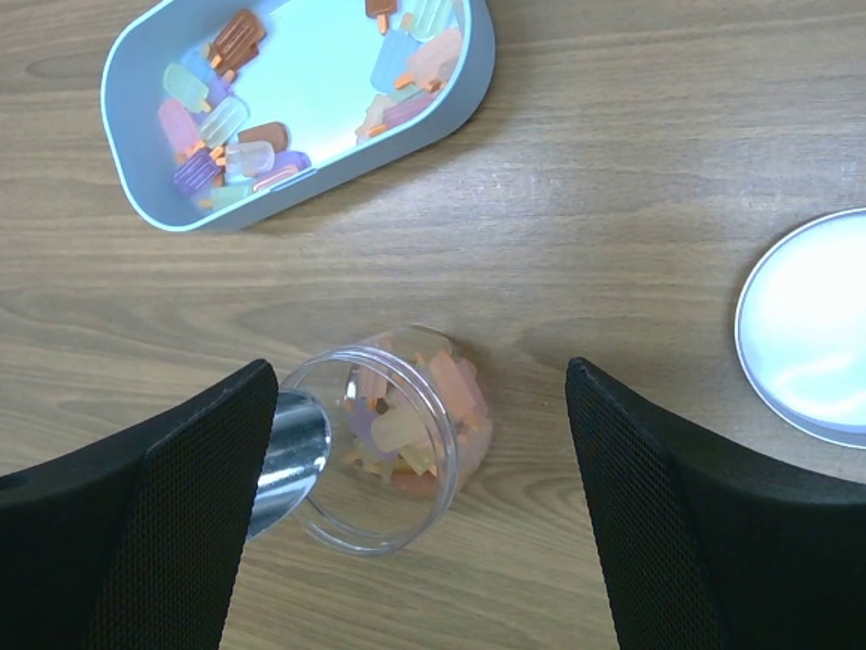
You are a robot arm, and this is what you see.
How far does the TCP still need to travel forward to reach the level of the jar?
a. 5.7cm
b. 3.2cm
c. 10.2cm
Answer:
b. 3.2cm
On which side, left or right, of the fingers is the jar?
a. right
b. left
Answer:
b. left
